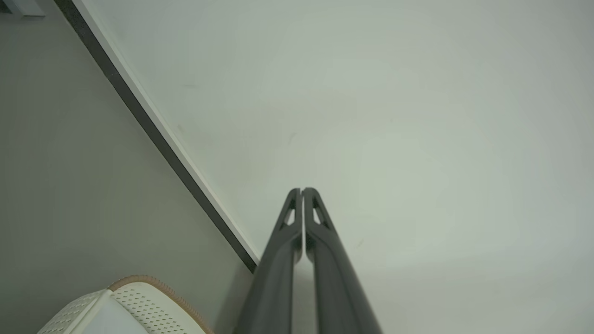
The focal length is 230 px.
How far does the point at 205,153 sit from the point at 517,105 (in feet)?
2.533

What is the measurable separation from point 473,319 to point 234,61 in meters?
1.253

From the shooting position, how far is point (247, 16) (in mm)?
457

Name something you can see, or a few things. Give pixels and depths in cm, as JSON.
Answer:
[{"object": "basket", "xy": [134, 306], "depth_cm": 40.2}]

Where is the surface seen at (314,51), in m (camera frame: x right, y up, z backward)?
(0.038, 0.268, -0.477)

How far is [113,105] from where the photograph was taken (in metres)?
0.545

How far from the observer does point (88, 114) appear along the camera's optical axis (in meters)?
0.484

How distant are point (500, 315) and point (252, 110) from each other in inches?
46.99

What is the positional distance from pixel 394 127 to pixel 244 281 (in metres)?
0.713

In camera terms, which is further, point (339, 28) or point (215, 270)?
point (215, 270)

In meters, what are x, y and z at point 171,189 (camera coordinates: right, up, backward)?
(-0.361, -0.037, -0.643)

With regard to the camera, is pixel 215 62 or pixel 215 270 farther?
pixel 215 270

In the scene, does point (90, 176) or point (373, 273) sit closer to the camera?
point (90, 176)

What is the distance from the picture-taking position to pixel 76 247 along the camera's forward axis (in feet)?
1.303

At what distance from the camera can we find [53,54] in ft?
1.445

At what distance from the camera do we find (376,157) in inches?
22.96

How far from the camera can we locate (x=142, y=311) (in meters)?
0.411

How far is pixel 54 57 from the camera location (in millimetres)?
442
